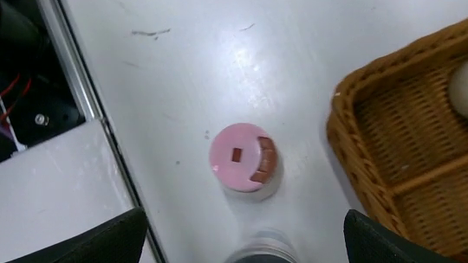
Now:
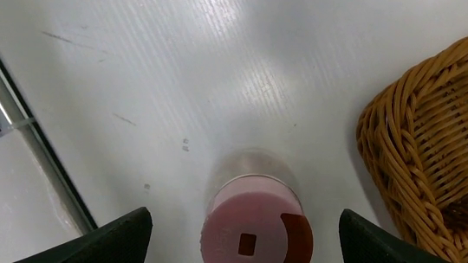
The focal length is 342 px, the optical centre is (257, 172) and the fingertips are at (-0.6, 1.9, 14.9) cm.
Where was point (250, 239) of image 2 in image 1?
[239, 151]
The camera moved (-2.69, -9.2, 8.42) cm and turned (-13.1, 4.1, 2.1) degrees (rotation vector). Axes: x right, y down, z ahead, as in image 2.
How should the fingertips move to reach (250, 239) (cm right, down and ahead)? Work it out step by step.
Match in image 1: (239, 151)
Lens distortion: small
With the camera's turn undone = (239, 151) rotated by (13.1, -4.1, -2.1) degrees = (211, 71)
Disparity in y = 71 - 239 = -168 px
Pixels from centre = 71 - 172 = -101 px
Depth = (focal length * move down - pixels from centre * move ahead) / disparity = (342 * (-9.2) - (-101) * 8.42) / (-168) = (-3146.4 - (-850.42)) / (-168) = -2295.98 / (-168) = 13.7 cm
Right of the camera = (x - centre x) * depth / focal length = (250 - 257) * 13.7 / 342 = -0.3 cm
Down from the camera = (y - centre y) * depth / focal length = (239 - 172) * 13.7 / 342 = 2.7 cm
From the fingertips = (right, down, depth) - fingertips = (-0.3, 2.7, 13.7) - (-0.6, 1.9, 14.9) = (0.3, 0.8, -1.2) cm
Is that point where the fingertips would close? yes
